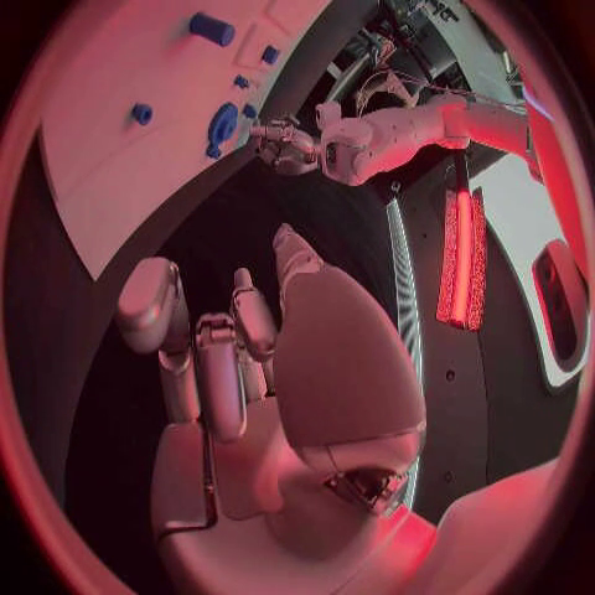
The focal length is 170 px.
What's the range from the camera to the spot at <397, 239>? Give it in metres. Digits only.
1.96

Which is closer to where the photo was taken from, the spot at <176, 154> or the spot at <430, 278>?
spot at <176, 154>

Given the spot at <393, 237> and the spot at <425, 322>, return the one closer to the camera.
spot at <425, 322>

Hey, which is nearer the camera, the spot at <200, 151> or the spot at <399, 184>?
spot at <200, 151>

